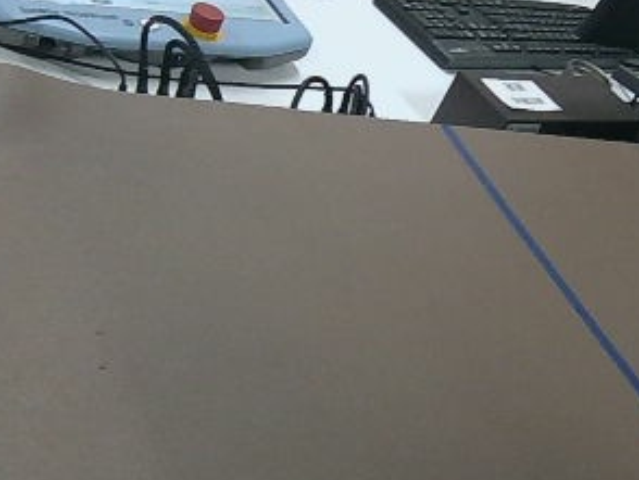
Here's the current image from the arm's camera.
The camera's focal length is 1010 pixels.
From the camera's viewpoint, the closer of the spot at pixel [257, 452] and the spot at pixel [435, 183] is the spot at pixel [257, 452].
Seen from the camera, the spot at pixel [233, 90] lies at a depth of 88.7 cm.
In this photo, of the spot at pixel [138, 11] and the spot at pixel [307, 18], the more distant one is the spot at pixel [307, 18].
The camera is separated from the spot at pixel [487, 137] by 78.3 cm.
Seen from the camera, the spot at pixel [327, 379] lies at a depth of 51.0 cm.
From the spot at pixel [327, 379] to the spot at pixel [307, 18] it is 63.6 cm.
